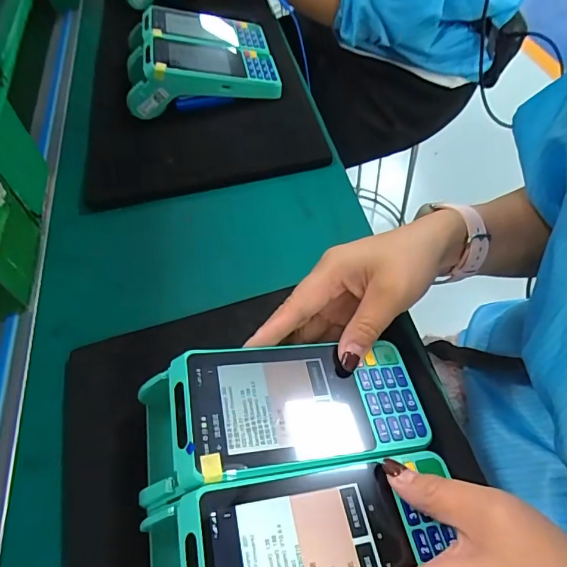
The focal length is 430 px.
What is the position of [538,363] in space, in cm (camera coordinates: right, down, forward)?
(16.3, 5.1, 27.9)

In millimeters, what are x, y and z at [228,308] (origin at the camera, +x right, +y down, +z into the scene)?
(-44, 20, 345)

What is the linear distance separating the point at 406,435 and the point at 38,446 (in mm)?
246

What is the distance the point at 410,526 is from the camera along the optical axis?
0.223 meters

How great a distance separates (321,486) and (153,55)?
465 millimetres

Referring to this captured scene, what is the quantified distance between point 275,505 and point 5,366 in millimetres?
247

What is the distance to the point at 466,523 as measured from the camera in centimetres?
19.6

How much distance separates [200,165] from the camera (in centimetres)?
45.2

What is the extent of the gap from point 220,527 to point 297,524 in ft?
0.124

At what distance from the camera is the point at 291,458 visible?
0.232 metres

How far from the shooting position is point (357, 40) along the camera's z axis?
2.111ft

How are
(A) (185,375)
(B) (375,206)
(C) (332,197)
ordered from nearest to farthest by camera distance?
(A) (185,375) → (C) (332,197) → (B) (375,206)

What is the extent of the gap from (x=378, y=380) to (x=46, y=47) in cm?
76.1

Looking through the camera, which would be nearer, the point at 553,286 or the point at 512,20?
the point at 553,286

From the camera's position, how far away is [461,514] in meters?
0.199

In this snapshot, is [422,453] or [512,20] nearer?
[422,453]

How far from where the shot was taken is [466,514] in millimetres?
198

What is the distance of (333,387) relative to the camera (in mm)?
269

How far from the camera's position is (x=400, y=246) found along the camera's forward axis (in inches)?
11.10

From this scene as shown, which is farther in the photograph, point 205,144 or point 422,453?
point 205,144

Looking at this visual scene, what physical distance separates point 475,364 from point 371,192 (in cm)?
102.5

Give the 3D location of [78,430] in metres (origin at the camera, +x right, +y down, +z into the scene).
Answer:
(-0.141, 0.101, 0.296)

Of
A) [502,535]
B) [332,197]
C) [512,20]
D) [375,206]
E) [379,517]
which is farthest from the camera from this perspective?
[375,206]
